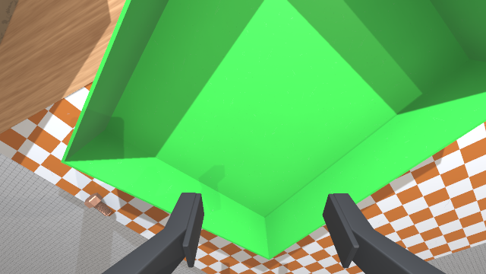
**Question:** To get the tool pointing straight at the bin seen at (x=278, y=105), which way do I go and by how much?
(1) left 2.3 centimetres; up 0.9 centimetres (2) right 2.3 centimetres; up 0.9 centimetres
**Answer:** 2

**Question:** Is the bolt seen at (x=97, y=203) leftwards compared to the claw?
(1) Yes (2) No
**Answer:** 1

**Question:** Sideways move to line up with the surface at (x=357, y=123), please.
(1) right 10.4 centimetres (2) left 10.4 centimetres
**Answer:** 1

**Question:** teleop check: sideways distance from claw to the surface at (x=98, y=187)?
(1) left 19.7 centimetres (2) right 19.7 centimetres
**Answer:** 1

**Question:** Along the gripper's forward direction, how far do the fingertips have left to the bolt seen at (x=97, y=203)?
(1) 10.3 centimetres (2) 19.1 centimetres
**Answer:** 1

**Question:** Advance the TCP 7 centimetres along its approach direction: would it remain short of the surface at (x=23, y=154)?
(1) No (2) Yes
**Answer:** 2

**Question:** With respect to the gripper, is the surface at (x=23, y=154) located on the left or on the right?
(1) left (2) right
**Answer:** 1

